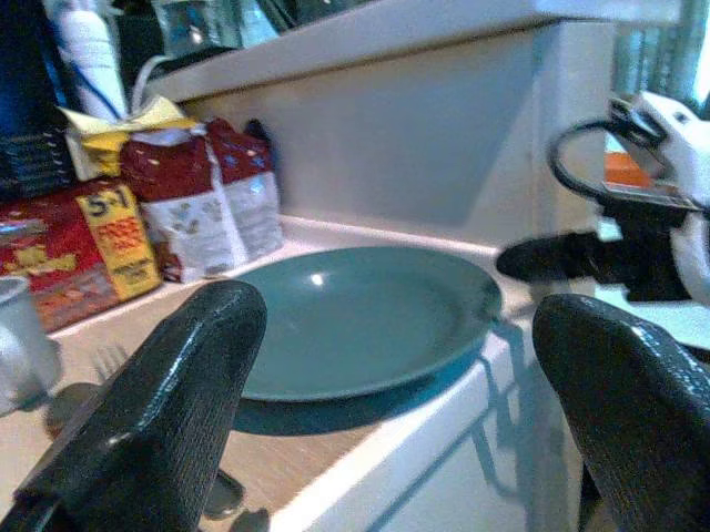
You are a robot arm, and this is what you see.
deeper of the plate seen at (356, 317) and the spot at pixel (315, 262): the spot at pixel (315, 262)
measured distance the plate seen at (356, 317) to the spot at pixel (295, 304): 63 mm
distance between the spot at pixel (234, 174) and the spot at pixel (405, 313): 278 mm
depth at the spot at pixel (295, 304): 390 mm
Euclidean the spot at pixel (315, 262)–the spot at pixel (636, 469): 367 mm
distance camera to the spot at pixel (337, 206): 506 mm
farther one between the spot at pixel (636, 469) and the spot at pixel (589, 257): the spot at pixel (589, 257)
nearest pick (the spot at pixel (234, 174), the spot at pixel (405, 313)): the spot at pixel (405, 313)
